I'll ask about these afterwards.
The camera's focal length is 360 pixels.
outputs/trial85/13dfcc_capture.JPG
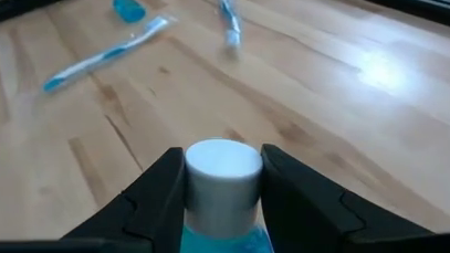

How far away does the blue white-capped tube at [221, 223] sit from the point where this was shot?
4.1 inches.
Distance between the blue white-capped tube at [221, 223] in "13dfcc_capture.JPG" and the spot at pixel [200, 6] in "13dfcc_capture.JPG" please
18.8 inches.
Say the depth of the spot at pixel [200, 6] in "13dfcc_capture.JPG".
21.0 inches.
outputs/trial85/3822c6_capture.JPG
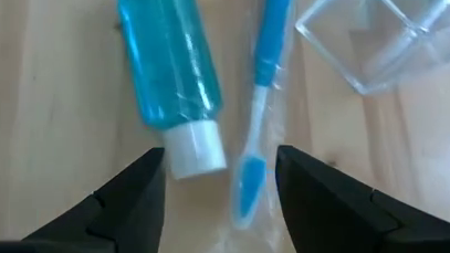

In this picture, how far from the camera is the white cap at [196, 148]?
5.7 inches.
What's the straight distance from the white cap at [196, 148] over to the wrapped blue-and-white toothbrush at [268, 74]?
2.2 inches.
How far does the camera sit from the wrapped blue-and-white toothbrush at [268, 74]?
6.9 inches.
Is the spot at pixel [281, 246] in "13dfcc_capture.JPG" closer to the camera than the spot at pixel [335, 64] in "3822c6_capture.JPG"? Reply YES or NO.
YES.
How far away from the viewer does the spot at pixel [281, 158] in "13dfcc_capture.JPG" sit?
3.8 inches.
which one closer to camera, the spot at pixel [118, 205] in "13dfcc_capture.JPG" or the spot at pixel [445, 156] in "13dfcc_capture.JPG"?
The spot at pixel [118, 205] in "13dfcc_capture.JPG".
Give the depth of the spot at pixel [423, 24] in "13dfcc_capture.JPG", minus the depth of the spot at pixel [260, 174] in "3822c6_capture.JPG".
9.8 inches.
